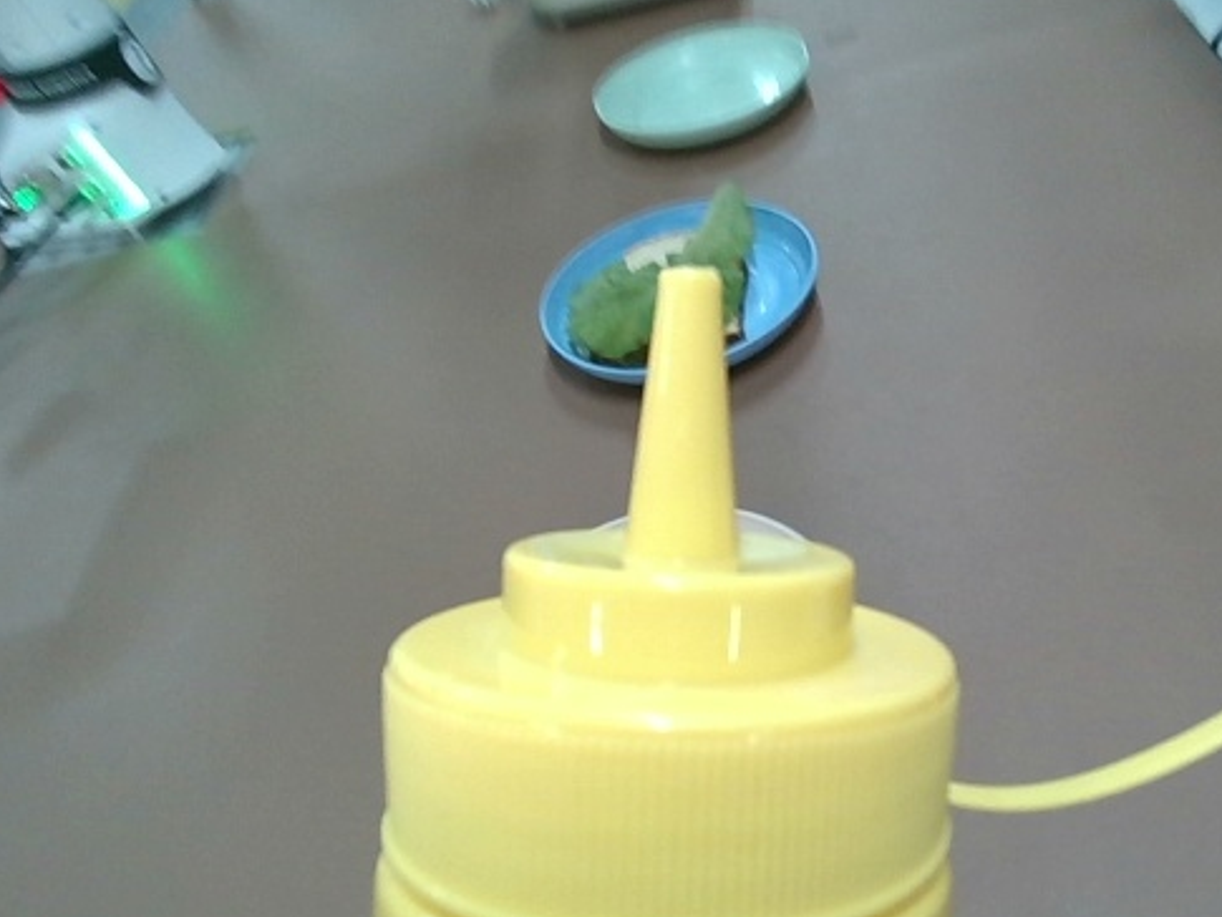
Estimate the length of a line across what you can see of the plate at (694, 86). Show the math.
Real size ≈ 19.7 cm
Edge pixels: (597, 117), (807, 54)
Size in pixels = √((807 − 597)² + (117 − 54)²) = 219 px
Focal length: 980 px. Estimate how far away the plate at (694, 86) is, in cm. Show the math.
Distance = focal length × real size ÷ size in pixels = 980 × 19.7 ÷ 219 = 88.2 cm
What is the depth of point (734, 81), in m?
0.891
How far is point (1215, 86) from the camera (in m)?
0.750
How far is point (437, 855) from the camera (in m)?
0.079
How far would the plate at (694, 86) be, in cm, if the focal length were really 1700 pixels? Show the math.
Distance = focal length × real size ÷ size in pixels = 1700 × 19.7 ÷ 219 = 152.9 cm
